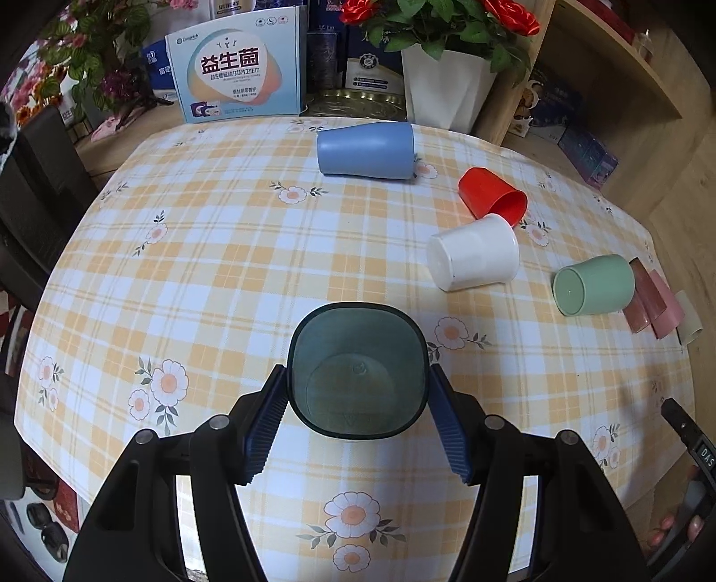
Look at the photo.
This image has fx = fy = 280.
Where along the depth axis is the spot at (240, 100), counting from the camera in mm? 407
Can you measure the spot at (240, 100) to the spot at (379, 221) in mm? 423
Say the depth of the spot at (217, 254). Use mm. 242
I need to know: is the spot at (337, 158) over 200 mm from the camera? Yes.
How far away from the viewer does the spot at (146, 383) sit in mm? 176
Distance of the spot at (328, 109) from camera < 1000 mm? Yes.
